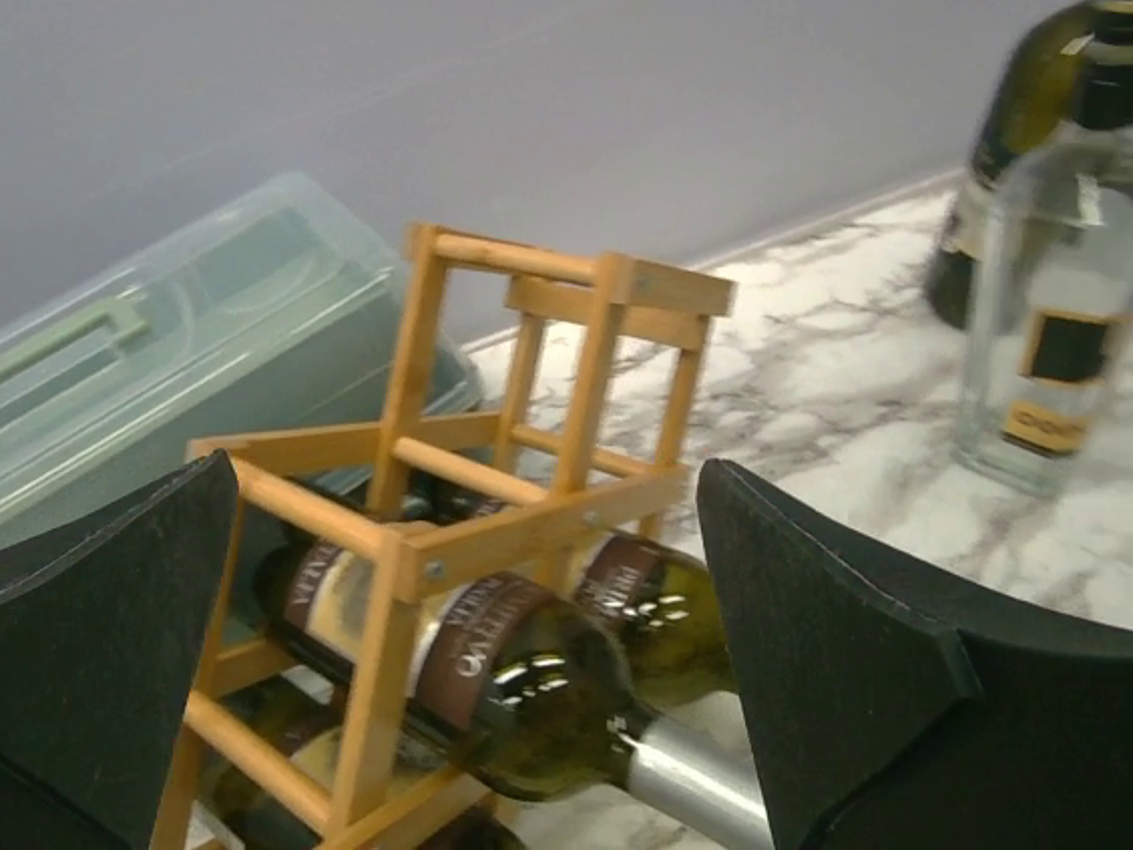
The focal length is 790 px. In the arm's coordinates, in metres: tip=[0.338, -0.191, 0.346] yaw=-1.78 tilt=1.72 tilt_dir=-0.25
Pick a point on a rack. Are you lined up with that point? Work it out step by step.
Rack: at (621, 296)
Going straight down, the gripper lands at: (595, 768)
Offset right in the image ~ 0.035 m
Offset up in the image ~ 0.170 m
Image right, in the arm's axes = (cos(yaw), sin(yaw)) = (cos(-1.78), sin(-1.78)) = (-0.208, -0.978)
Image up, in the arm's axes = (-sin(yaw), cos(yaw)) = (0.978, -0.208)
Move = offset right * image right + offset up * image up = 0.035 * (-0.208, -0.978) + 0.170 * (0.978, -0.208) = (0.159, -0.070) m
Goal = tip + move = (0.338, -0.191) + (0.159, -0.070) = (0.497, -0.261) m
Length of the move = sqrt(0.159**2 + (-0.070)**2) = 0.174 m
Lined up (within 0.02 m)? 0.174 >= 0.02, so no
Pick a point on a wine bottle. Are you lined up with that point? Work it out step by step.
Wine bottle: at (639, 587)
Going straight down, the gripper lands at: (595, 768)
Offset right in the image ~ 0.017 m
Offset up in the image ~ 0.109 m
Image right, in the arm's axes = (cos(yaw), sin(yaw)) = (cos(-1.78), sin(-1.78)) = (-0.208, -0.978)
Image up, in the arm's axes = (-sin(yaw), cos(yaw)) = (0.978, -0.208)
Move = offset right * image right + offset up * image up = 0.017 * (-0.208, -0.978) + 0.109 * (0.978, -0.208) = (0.103, -0.039) m
Goal = tip + move = (0.338, -0.191) + (0.103, -0.039) = (0.441, -0.230) m
Length of the move = sqrt(0.103**2 + (-0.039)**2) = 0.110 m
Lined up (within 0.02 m)? 0.110 >= 0.02, so no
